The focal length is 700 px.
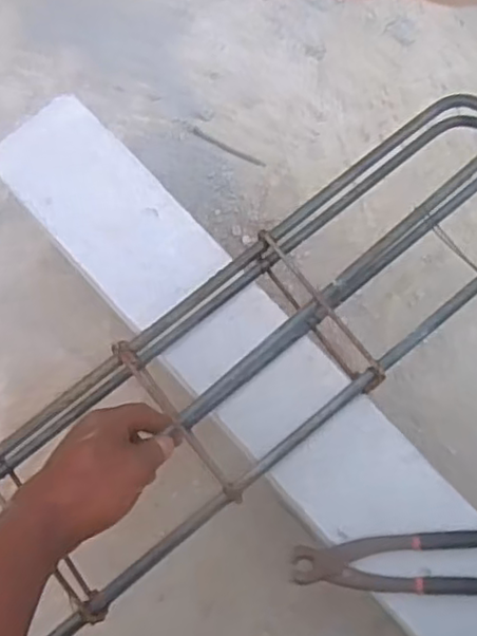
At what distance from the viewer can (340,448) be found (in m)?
0.559

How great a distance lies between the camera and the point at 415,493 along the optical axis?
55.2cm

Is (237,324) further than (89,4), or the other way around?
(89,4)

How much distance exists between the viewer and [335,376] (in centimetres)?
58.1

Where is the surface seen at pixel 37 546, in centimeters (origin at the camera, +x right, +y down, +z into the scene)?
(-10.9, 12.4, 37.9)

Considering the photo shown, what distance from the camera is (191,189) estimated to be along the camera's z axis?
0.868 metres

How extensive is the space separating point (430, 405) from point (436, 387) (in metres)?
0.022

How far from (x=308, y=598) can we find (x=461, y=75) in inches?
26.42

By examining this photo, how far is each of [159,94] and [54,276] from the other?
26.7 centimetres

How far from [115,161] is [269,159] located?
0.295 metres

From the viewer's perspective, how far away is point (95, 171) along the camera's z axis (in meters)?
0.633

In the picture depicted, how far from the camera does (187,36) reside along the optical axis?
92.2cm

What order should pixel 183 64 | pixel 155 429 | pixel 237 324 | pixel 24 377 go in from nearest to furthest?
1. pixel 155 429
2. pixel 237 324
3. pixel 24 377
4. pixel 183 64

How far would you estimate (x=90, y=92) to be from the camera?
2.976 ft

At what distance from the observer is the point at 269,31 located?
924 mm

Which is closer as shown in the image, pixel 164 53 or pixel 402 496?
pixel 402 496

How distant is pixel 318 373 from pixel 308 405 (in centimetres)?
2.9

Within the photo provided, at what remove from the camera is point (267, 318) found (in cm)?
60.1

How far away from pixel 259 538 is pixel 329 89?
1.849 ft

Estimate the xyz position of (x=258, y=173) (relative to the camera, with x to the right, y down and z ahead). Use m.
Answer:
(0.025, -0.179, 0.874)

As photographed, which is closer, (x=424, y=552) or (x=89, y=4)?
(x=424, y=552)

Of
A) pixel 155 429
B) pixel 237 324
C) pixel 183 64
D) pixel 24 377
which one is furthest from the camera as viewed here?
pixel 183 64

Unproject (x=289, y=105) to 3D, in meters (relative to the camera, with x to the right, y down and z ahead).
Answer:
(0.066, -0.269, 0.894)
